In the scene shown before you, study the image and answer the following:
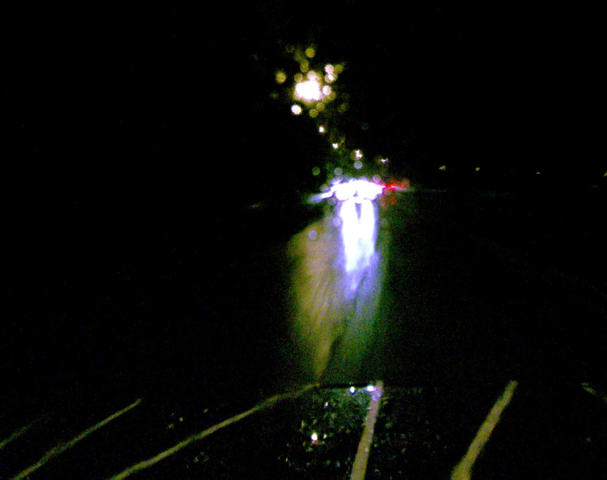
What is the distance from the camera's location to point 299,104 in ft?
44.1

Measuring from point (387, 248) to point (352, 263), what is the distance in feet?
5.50

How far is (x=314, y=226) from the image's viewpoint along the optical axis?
14584mm

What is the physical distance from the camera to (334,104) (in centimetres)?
3562

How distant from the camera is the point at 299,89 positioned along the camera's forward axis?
1301cm

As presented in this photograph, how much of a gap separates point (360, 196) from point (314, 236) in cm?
2065

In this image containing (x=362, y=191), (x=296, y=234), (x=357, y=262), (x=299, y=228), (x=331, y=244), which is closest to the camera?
(x=357, y=262)

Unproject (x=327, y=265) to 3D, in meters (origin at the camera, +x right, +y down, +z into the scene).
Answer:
(0.48, 0.51, 8.14)

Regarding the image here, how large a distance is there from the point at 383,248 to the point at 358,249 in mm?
606

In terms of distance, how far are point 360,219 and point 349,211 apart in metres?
3.67

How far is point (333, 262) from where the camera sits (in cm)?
834

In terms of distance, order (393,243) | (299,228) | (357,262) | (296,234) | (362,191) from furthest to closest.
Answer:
(362,191) > (299,228) > (296,234) > (393,243) > (357,262)

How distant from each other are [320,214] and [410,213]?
4.22 metres

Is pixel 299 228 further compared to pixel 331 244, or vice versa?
pixel 299 228

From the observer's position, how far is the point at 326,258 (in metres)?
8.80

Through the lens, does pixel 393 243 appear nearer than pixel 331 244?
Yes

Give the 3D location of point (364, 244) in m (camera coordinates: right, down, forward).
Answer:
(1.54, 0.14, 10.27)

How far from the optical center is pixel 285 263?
28.5 ft

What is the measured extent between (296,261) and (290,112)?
6251mm

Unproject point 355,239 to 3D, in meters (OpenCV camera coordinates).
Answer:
(1.45, 0.00, 11.37)

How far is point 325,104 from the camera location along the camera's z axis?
35.1 metres

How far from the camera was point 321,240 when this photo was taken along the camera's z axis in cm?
1159

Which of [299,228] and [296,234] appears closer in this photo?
[296,234]
